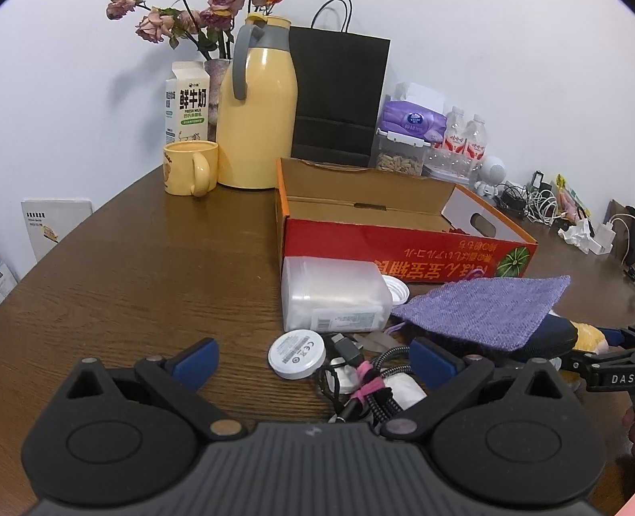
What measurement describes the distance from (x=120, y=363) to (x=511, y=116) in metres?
0.96

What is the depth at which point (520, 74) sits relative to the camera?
22.50 inches

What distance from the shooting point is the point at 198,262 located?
0.30m

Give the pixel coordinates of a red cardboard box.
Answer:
(397, 247)

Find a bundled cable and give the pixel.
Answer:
(365, 389)

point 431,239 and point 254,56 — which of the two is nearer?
point 431,239

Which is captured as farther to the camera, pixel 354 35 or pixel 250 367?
pixel 354 35

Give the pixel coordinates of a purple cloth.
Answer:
(485, 311)

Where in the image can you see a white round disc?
[297, 354]

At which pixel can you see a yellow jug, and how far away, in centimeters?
(257,107), 42.9 centimeters

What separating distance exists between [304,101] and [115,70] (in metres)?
0.56

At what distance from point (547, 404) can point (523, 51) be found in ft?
3.07

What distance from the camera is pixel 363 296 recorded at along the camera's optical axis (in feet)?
0.75

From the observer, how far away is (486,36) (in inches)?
20.76

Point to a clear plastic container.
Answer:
(333,295)

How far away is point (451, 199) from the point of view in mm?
506

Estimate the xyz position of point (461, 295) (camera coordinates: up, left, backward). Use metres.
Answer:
(-0.033, -0.129, -0.244)

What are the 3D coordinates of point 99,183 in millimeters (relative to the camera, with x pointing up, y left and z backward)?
(236, 670, -721)

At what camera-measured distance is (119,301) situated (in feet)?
0.76

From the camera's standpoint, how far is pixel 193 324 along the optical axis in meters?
0.23

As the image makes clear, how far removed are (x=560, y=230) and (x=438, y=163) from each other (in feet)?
1.36

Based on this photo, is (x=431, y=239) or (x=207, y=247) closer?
(x=431, y=239)

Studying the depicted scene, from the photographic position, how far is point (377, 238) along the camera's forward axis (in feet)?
0.89
